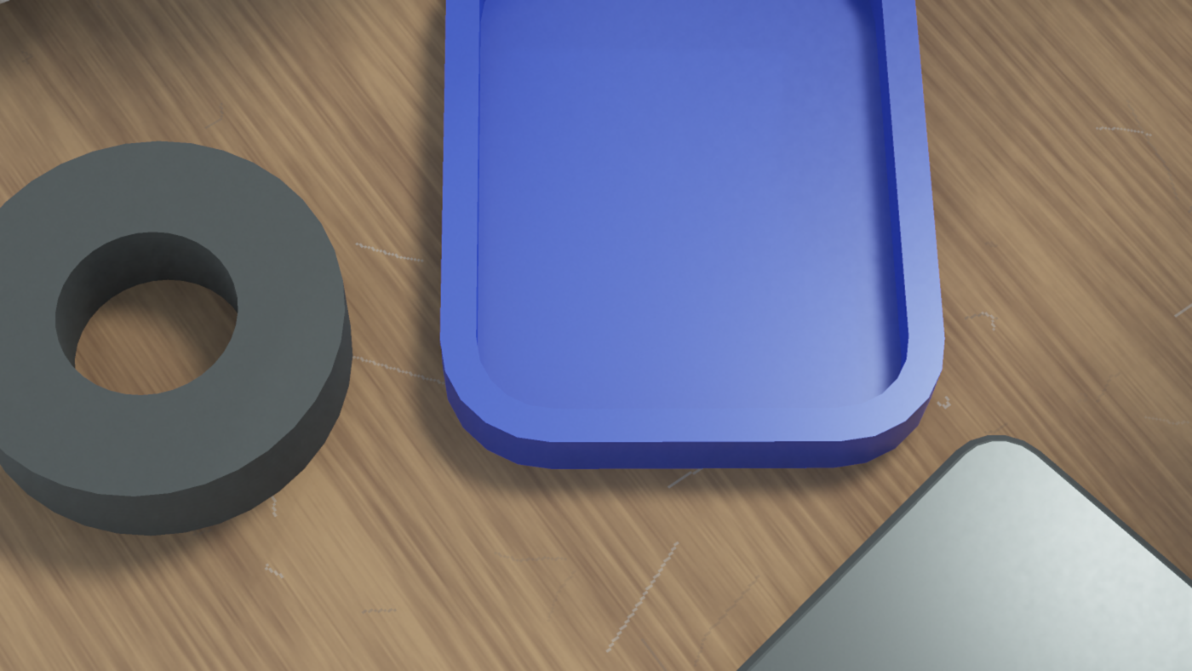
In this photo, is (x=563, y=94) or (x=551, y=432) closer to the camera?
(x=551, y=432)

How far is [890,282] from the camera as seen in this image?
1.403 feet

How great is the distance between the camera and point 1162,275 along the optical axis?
43.3 centimetres

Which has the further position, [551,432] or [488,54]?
[488,54]

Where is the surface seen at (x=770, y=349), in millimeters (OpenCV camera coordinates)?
(32, 3, 421)

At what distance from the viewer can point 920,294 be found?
1.365ft

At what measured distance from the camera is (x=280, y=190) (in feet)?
1.362

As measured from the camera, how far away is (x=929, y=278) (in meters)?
0.417

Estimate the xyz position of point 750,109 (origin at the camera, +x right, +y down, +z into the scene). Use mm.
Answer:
(30, -44, 443)

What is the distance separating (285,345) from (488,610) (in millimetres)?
59

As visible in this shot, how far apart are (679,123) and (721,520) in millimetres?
81

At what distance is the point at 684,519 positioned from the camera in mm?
410

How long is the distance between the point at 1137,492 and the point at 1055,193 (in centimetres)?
6.2

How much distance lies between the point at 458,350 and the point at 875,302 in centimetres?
7.9

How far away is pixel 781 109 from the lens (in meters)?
0.443

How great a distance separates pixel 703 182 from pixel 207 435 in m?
0.107

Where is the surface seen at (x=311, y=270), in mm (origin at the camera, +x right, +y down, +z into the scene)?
(-51, -12, 408)

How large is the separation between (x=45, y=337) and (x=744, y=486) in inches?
4.98

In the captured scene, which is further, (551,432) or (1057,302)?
(1057,302)

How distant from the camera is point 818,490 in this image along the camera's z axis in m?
0.413

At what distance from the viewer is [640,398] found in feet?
1.366
